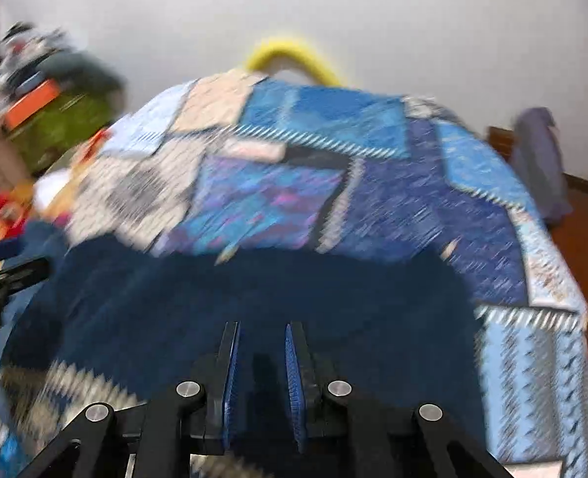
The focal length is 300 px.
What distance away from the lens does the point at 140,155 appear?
0.44 metres

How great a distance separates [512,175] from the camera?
14.58 inches

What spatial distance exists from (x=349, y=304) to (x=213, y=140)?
332 mm

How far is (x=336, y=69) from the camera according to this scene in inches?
42.87

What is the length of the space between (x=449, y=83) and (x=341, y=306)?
3.970ft

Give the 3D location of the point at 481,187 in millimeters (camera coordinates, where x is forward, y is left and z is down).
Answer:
(320, -234, -65)

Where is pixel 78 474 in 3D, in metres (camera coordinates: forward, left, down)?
(0.035, 0.042, 0.048)

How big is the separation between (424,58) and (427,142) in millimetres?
864

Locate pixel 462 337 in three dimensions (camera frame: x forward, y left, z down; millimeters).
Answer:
(170, -113, 63)

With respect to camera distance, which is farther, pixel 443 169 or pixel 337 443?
pixel 443 169

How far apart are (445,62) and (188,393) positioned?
1303mm

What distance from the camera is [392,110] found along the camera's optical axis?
0.44 meters

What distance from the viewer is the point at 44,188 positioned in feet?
1.93

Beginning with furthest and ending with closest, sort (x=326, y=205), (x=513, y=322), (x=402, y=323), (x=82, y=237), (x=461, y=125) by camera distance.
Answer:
(x=461, y=125), (x=82, y=237), (x=326, y=205), (x=513, y=322), (x=402, y=323)

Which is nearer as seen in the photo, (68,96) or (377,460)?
(377,460)

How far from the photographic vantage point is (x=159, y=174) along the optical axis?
429 millimetres

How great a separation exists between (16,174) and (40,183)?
3.232 feet

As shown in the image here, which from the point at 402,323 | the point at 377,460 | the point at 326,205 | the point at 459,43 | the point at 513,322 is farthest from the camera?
the point at 459,43

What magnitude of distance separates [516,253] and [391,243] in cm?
14.3

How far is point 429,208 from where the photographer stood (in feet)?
0.99

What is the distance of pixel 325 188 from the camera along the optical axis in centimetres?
35.2

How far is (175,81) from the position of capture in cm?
124.0

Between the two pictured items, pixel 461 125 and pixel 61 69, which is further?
pixel 61 69
